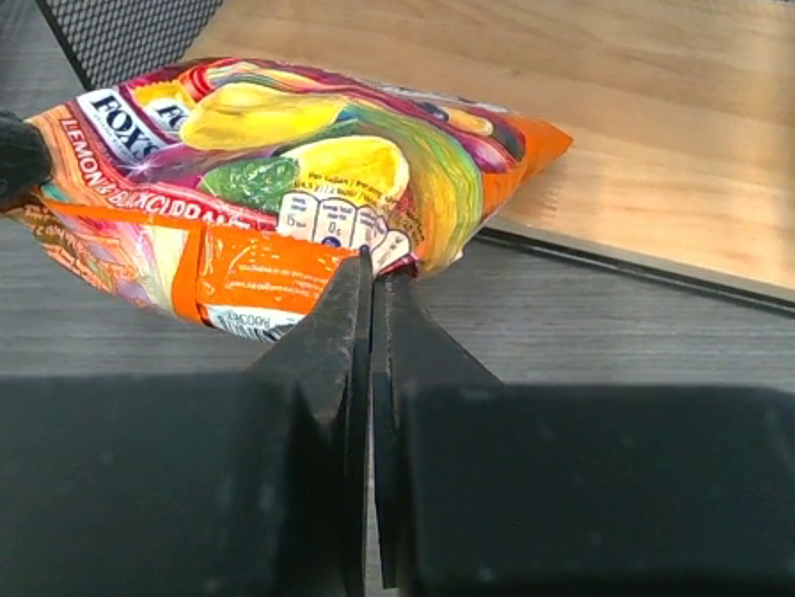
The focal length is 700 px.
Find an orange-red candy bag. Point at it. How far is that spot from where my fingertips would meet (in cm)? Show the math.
Where the fingertips would meet: pixel (374, 284), depth ≈ 14.9 cm
Orange-red candy bag: pixel (213, 187), depth ≈ 15.8 cm
Ahead = object depth - fingertip depth = 15.8 - 14.9 = 0.9 cm
Right of the fingertips ≈ -3.7 cm
Down from the fingertips ≈ -2.1 cm
Total distance = sqrt(ahead^2 + right^2 + down^2) = sqrt(0.9^2 + (-3.7)^2 + (-2.1)^2) = 4.3 cm
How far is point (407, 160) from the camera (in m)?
0.15
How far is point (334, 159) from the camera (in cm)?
15.1
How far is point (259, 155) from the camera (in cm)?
16.0
